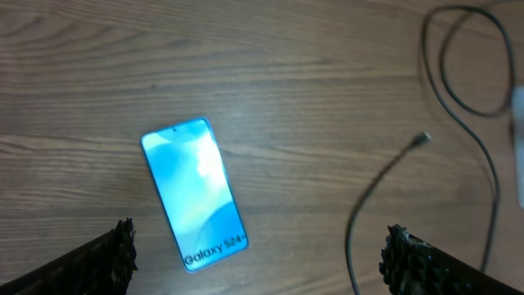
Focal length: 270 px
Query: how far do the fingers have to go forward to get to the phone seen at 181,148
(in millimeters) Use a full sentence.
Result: Counting only the direction the gripper points, the phone seen at 181,148 is ahead of the jaw tips by 189 mm.
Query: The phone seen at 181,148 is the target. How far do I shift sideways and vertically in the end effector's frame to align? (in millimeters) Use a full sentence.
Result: Aligning the claw with the phone seen at 181,148 in the gripper frame takes 88 mm left and 56 mm down.
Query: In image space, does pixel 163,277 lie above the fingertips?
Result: No.
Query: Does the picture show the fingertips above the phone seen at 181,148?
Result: No.
